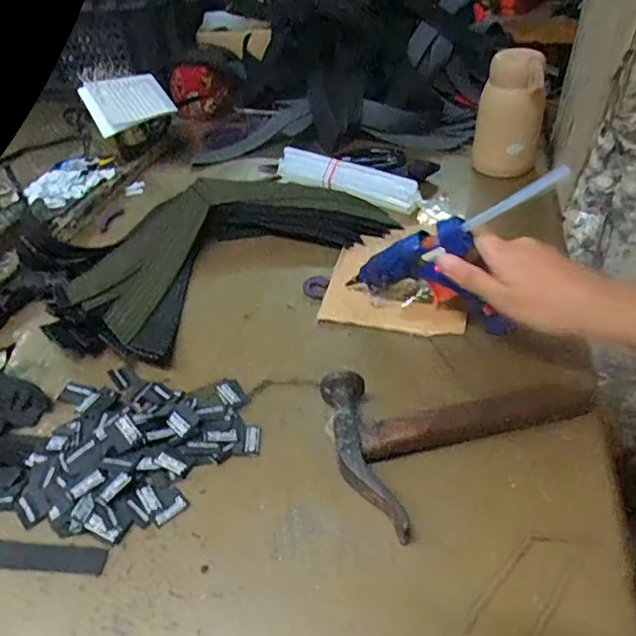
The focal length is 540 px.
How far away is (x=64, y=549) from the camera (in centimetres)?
33.2

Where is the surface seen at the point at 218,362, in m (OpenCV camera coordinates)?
(-0.084, 0.037, 0.456)

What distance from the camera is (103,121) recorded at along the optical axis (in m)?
0.677

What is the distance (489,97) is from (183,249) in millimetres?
414

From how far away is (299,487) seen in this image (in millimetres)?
360

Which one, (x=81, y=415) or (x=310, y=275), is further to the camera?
(x=310, y=275)

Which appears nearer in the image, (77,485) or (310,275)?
(77,485)

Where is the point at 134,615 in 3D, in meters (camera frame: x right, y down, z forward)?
(-0.102, 0.165, 0.302)

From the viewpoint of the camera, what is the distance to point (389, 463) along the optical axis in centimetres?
37.1

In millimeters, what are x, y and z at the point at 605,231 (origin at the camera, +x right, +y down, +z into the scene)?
(297, -89, 561)

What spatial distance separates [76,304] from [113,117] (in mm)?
325

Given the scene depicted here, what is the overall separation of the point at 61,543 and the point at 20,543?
0.085 feet

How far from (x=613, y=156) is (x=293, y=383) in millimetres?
355

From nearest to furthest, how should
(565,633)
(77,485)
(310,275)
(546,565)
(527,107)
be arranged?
(565,633) → (546,565) → (77,485) → (310,275) → (527,107)

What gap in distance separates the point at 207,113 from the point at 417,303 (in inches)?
22.47

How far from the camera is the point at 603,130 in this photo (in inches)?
19.83

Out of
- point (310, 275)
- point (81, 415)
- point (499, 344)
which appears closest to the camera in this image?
point (81, 415)

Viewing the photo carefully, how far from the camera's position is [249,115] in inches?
32.76

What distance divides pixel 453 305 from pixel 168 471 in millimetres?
272

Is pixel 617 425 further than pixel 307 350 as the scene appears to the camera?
Yes

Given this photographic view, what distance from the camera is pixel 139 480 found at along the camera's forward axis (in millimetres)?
363

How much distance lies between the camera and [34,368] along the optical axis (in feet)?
1.492

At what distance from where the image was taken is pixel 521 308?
403 mm
